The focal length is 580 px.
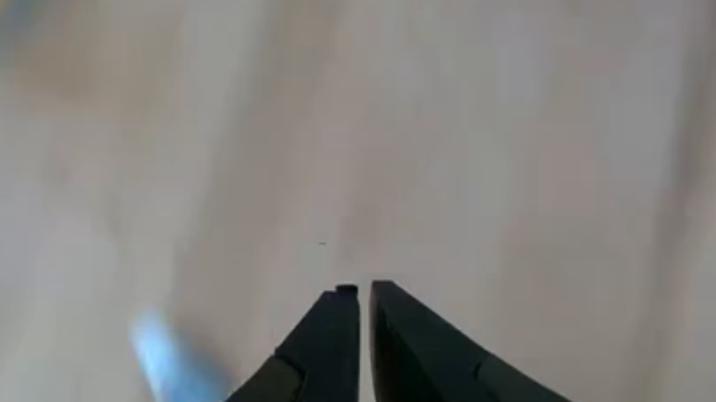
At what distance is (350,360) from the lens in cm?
7.4

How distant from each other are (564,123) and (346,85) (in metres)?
0.091

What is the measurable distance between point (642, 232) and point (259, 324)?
0.146m

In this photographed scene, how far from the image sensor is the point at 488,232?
0.696ft

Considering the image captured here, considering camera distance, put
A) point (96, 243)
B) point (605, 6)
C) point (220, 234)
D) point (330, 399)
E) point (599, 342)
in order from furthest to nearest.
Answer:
point (96, 243) → point (220, 234) → point (605, 6) → point (599, 342) → point (330, 399)

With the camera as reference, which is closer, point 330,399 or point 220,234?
point 330,399

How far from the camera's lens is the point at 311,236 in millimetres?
239

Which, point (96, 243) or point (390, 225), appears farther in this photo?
point (96, 243)

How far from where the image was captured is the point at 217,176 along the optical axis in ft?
0.877

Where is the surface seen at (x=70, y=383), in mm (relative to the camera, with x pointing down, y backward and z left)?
(90, -270, 142)

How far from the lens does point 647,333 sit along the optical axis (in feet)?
0.608

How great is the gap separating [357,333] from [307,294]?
0.152 metres

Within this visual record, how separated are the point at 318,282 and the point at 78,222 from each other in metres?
0.150

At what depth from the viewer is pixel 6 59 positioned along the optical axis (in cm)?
36.3

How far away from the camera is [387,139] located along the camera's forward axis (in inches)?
9.35

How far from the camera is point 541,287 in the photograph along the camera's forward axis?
7.89 inches

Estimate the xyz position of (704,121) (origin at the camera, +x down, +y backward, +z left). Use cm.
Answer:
(-2.6, -19.5, -11.1)
